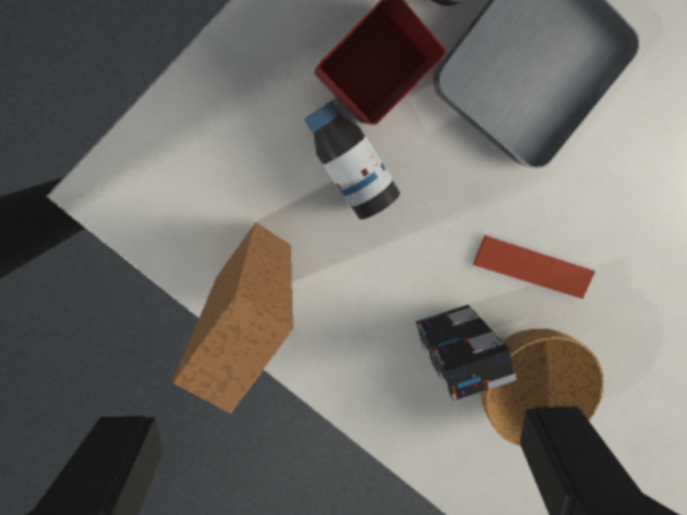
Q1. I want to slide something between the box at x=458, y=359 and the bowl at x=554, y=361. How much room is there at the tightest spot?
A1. 8 millimeters

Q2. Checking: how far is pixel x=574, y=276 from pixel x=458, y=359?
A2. 182 millimeters

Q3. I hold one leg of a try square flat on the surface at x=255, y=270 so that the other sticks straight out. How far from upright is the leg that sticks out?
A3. 90 degrees

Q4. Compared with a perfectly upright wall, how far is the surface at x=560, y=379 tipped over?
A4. 45 degrees

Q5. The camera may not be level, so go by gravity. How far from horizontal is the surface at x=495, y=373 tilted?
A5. 0 degrees

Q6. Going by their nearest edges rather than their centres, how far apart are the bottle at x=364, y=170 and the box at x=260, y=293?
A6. 69 millimeters

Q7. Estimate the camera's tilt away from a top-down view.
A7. 19 degrees

